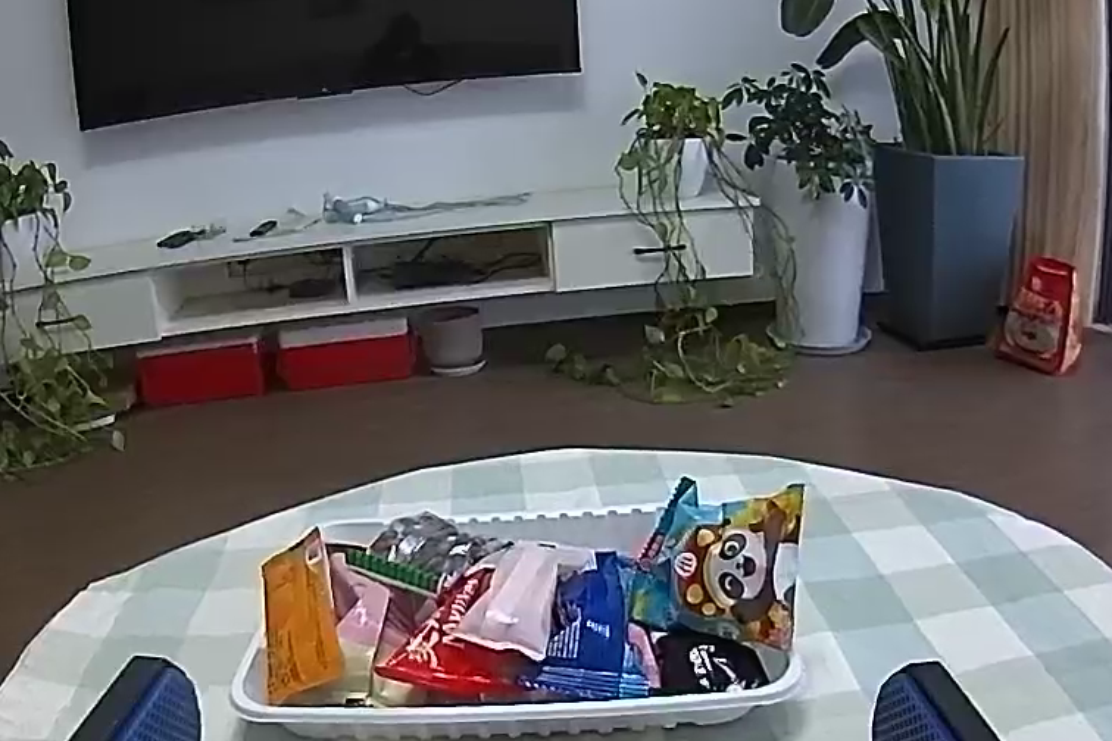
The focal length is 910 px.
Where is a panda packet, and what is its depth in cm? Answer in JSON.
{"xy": [721, 571], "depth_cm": 47.6}
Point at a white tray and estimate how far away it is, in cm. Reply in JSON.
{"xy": [712, 710], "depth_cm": 42.7}
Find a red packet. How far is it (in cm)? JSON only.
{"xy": [1040, 325], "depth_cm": 206.5}
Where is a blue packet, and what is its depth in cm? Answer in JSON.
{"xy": [590, 657], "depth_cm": 45.6}
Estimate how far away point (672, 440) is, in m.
1.88
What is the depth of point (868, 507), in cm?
65.4
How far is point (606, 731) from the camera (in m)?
0.44
